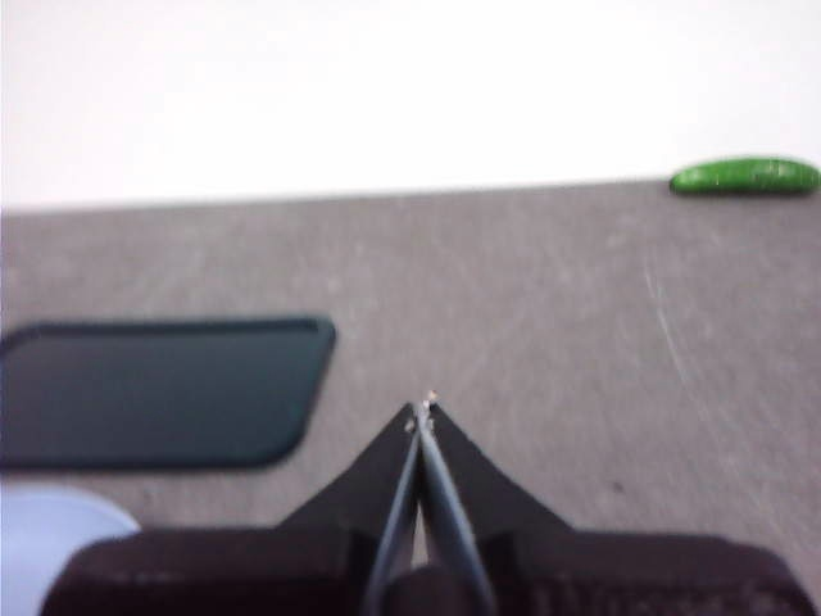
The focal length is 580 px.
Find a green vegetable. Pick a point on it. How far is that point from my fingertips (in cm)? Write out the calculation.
Where the fingertips would meet: at (425, 445), depth ≈ 12.3 cm
Green vegetable: at (744, 175), depth ≈ 67.6 cm
Ahead = object depth − fingertip depth = 67.6 − 12.3 = 55.3 cm
Right of the fingertips ≈ 37.5 cm
Down from the fingertips ≈ -18.2 cm
Distance = √(ahead² + right² + down²) = √(55.3² + 37.5² + (-18.2)²) = 69.3 cm
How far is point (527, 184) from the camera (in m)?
0.770
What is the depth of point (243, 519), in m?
0.297
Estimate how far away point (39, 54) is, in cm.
69.8
